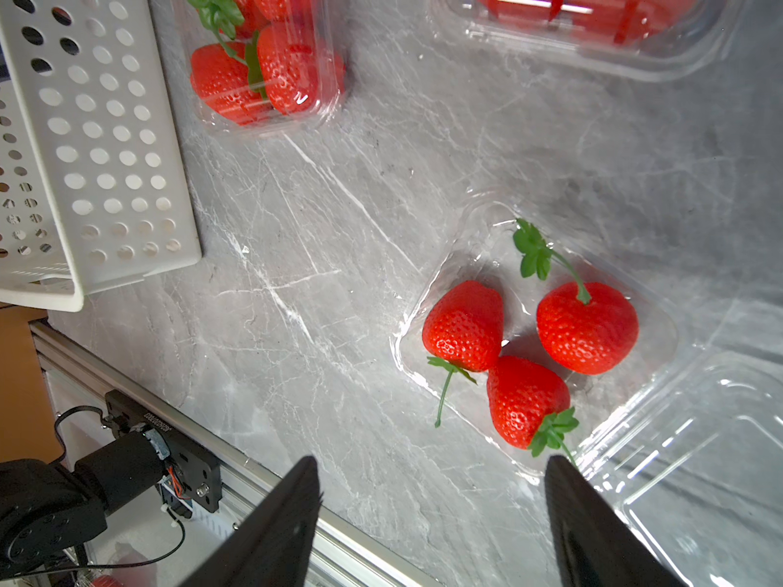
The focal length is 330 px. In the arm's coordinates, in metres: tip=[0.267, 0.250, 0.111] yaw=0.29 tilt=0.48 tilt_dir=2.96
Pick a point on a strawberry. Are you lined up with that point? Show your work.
Strawberry: pixel (463, 328)
Spot straight below the gripper: (502, 356)
Gap right in the image ≈ -0.016 m
Gap up in the image ≈ 0.015 m
Image right, in the arm's axes = (cos(yaw), sin(yaw)) = (cos(0.29), sin(0.29)) = (0.958, 0.286)
Image up, in the arm's axes = (-sin(yaw), cos(yaw)) = (-0.286, 0.958)
Move = gap right · image right + gap up · image up = -0.016 · (0.958, 0.286) + 0.015 · (-0.286, 0.958) = (-0.020, 0.010) m
Target = tip + move = (0.267, 0.250) + (-0.020, 0.010) = (0.247, 0.260) m
Distance to move = √((-0.020)² + 0.010²) = 0.022 m
Lined up (within 0.02 m)? 0.022 ≥ 0.02, so no
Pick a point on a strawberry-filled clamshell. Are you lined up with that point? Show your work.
Strawberry-filled clamshell: pixel (483, 258)
Spot straight below the gripper: (502, 356)
Gap right in the image ≈ -0.017 m
Gap up in the image ≈ 0.043 m
Image right, in the arm's axes = (cos(yaw), sin(yaw)) = (cos(0.29), sin(0.29)) = (0.958, 0.286)
Image up, in the arm's axes = (-sin(yaw), cos(yaw)) = (-0.286, 0.958)
Move = gap right · image right + gap up · image up = -0.017 · (0.958, 0.286) + 0.043 · (-0.286, 0.958) = (-0.029, 0.036) m
Target = tip + move = (0.267, 0.250) + (-0.029, 0.036) = (0.238, 0.286) m
Distance to move = √((-0.029)² + 0.036²) = 0.046 m
Lined up (within 0.02 m)? 0.046 ≥ 0.02, so no
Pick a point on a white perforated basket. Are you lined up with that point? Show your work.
White perforated basket: pixel (81, 211)
Spot straight below the gripper: (502, 356)
Gap right in the image ≈ -0.254 m
Gap up in the image ≈ 0.062 m
Image right, in the arm's axes = (cos(yaw), sin(yaw)) = (cos(0.29), sin(0.29)) = (0.958, 0.286)
Image up, in the arm's axes = (-sin(yaw), cos(yaw)) = (-0.286, 0.958)
Move = gap right · image right + gap up · image up = -0.254 · (0.958, 0.286) + 0.062 · (-0.286, 0.958) = (-0.261, -0.013) m
Target = tip + move = (0.267, 0.250) + (-0.261, -0.013) = (0.006, 0.237) m
Distance to move = √((-0.261)² + (-0.013)²) = 0.261 m
Lined up (within 0.02 m)? 0.261 ≥ 0.02, so no
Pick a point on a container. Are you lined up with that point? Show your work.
Container: pixel (685, 35)
Spot straight below the gripper: (502, 356)
Gap right in the image ≈ 0.058 m
Gap up in the image ≈ 0.128 m
Image right, in the arm's axes = (cos(yaw), sin(yaw)) = (cos(0.29), sin(0.29)) = (0.958, 0.286)
Image up, in the arm's axes = (-sin(yaw), cos(yaw)) = (-0.286, 0.958)
Move = gap right · image right + gap up · image up = 0.058 · (0.958, 0.286) + 0.128 · (-0.286, 0.958) = (0.019, 0.139) m
Target = tip + move = (0.267, 0.250) + (0.019, 0.139) = (0.286, 0.389) m
Distance to move = √(0.019² + 0.139²) = 0.140 m
Lined up (within 0.02 m)? 0.140 ≥ 0.02, so no
